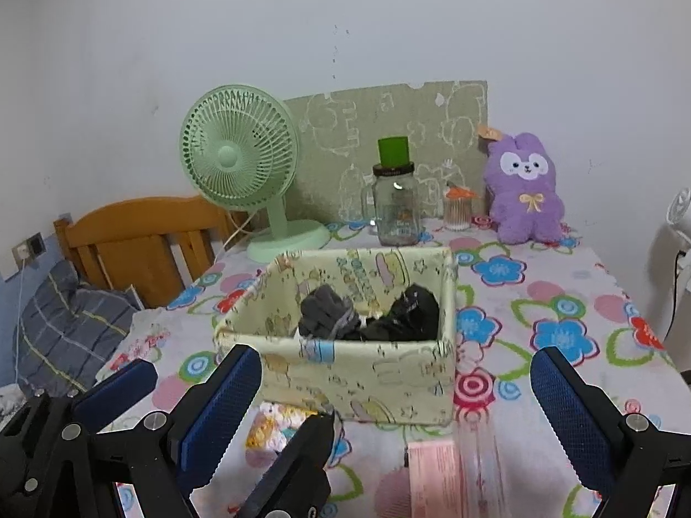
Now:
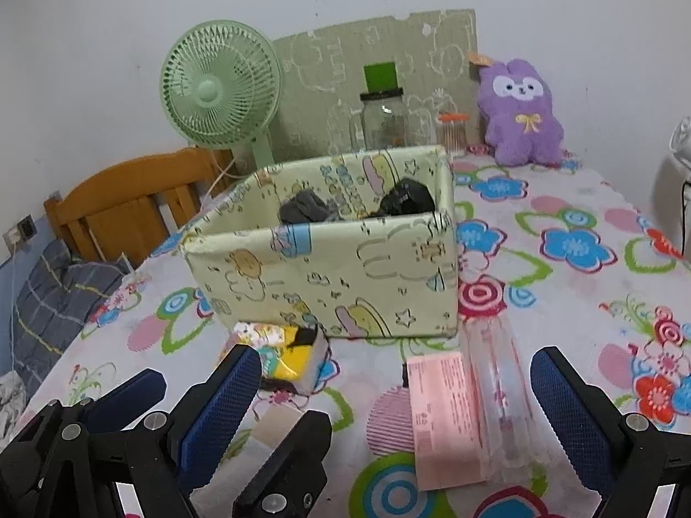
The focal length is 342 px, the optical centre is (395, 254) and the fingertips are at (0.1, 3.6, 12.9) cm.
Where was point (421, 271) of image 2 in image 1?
[424, 382]
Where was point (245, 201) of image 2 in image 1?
[267, 287]
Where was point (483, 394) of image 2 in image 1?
[468, 480]
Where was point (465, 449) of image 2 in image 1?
out of view
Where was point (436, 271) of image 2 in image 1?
[437, 382]
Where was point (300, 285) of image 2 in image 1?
[321, 382]
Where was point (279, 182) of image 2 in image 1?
[298, 266]
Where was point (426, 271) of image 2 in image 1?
[429, 382]
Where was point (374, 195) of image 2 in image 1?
[385, 288]
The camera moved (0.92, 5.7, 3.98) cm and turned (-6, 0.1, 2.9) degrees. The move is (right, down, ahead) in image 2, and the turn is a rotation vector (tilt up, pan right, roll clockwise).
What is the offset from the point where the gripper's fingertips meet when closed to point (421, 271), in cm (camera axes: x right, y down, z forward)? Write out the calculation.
Match in image 1: (424, 382)
Lens distortion: too large to triangulate
Estimated depth ≈ 20.5 cm
Right of the camera = (x - centre x) * depth / focal length = (421 - 395) * 20.5 / 342 = 1.6 cm
Down from the camera = (y - centre y) * depth / focal length = (271 - 254) * 20.5 / 342 = 1.0 cm
Offset = (right, down, depth) - fingertips = (1.6, 1.0, 20.5) - (0.1, 3.6, 12.9) = (1.5, -2.6, 7.6) cm
Would closing now pinch that exact spot? no
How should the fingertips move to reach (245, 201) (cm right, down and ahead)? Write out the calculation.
Match in image 1: (267, 287)
Lens distortion: too large to triangulate
Estimated depth ≈ 30.0 cm
Right of the camera ≈ -14.3 cm
Down from the camera ≈ -5.0 cm
Offset = (right, down, depth) - fingertips = (-14.3, -5.0, 30.0) - (0.1, 3.6, 12.9) = (-14.4, -8.6, 17.1) cm
Would closing now pinch that exact spot? no
